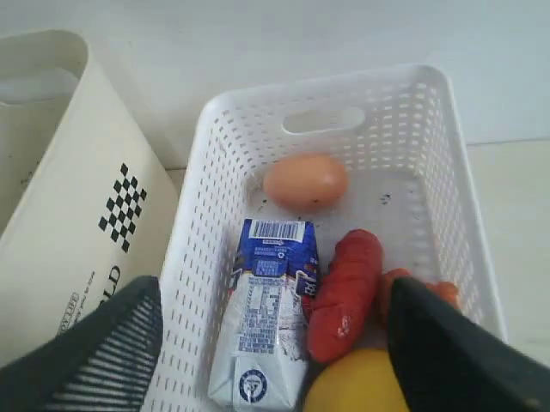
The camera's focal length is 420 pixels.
Is the egg at <305, 180> within a radius of 400 mm around the gripper fingertips? Yes or no? -> Yes.
